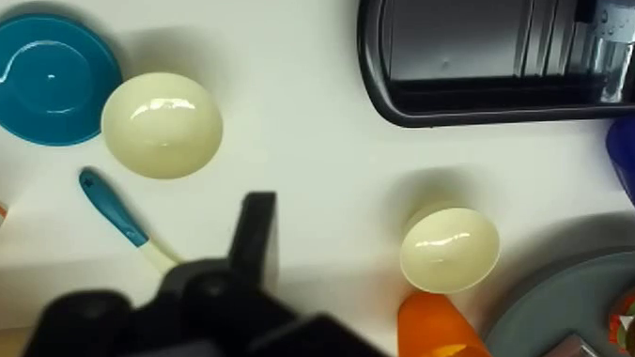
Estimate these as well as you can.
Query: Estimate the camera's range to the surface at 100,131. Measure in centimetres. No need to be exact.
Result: 47 cm.
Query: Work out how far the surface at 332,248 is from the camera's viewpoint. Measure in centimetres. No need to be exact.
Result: 59 cm.
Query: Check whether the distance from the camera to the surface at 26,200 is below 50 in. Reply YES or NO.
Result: YES.
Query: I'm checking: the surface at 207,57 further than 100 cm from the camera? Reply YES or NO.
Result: NO.
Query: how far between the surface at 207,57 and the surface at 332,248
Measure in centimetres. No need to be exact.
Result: 20 cm.
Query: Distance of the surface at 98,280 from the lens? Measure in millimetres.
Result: 577 mm.
